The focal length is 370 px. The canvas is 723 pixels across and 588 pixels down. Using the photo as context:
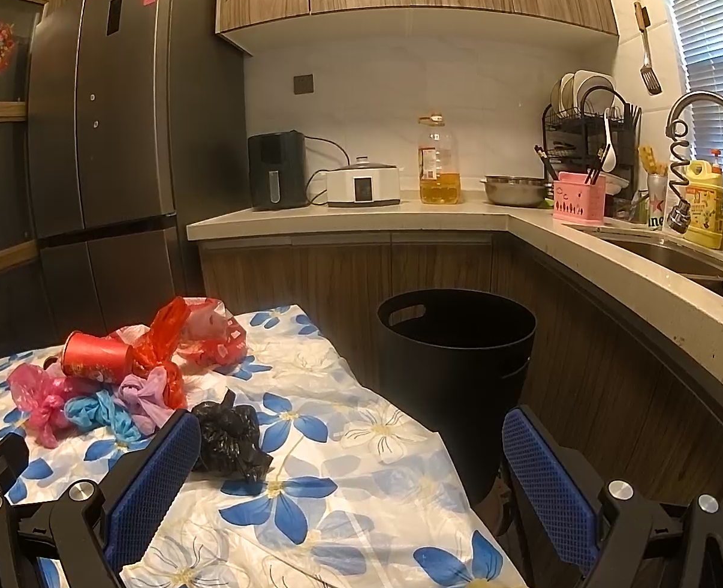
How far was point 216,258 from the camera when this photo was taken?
113.1cm

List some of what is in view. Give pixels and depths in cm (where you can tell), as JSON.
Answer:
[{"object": "red cup", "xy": [97, 357], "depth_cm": 35.7}, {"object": "counter", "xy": [621, 255]}, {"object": "crumpled black bag", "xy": [229, 439], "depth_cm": 31.1}, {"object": "black bin", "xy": [457, 375], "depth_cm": 40.9}]

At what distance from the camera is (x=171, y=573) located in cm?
20.8

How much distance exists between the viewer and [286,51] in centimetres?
139.6

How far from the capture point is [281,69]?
4.686 feet

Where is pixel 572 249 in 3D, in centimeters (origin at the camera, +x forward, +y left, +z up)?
(56.1, -36.2, 7.9)

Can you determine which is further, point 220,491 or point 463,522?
point 220,491

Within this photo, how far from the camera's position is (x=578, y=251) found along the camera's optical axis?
536 mm

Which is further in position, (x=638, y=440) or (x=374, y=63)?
(x=374, y=63)

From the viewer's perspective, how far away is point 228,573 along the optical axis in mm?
222

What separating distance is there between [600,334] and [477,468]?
288mm

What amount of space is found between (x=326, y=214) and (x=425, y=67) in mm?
883

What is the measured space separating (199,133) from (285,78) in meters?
0.559

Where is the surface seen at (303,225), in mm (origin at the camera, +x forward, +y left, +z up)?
(1061, 169, 199)

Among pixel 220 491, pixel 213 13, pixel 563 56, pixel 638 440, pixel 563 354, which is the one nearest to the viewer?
pixel 220 491

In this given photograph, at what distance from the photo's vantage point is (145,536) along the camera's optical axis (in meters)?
0.064

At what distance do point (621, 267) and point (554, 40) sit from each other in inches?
53.53

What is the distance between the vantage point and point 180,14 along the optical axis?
0.866 m
